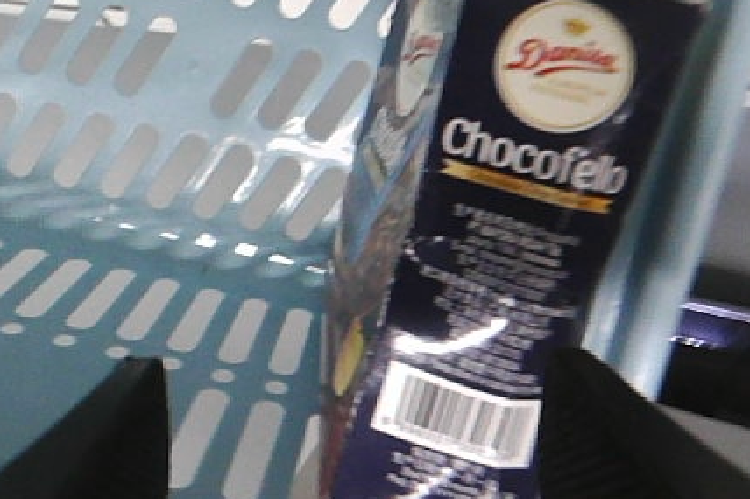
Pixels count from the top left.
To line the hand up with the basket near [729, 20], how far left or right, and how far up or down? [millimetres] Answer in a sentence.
Jog 71 mm right and 44 mm up.
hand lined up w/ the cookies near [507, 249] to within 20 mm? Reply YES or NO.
NO
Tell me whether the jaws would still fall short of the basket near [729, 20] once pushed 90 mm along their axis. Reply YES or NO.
NO
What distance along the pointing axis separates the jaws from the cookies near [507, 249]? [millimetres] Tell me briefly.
57 mm forward.
